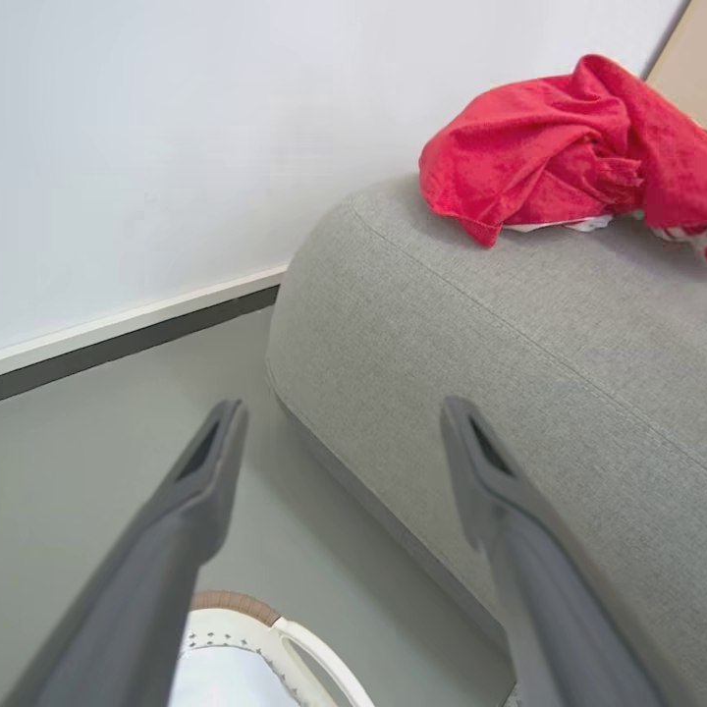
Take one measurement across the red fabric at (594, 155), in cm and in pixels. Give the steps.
Actual size ~ 12.7 cm
Edges: (589, 216), (604, 57)
Size in the image = sqrt((604 - 589)**2 + (216 - 57)**2) = 160 px
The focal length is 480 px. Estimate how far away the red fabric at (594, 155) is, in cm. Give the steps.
Depth = focal length * actual size / size in the image = 480 * 12.7 / 160 = 38.1 cm
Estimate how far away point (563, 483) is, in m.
0.331
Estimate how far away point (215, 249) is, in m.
0.671
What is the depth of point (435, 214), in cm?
38.5
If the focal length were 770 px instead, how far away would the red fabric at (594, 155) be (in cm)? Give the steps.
Depth = focal length * actual size / size in the image = 770 * 12.7 / 160 = 61.1 cm
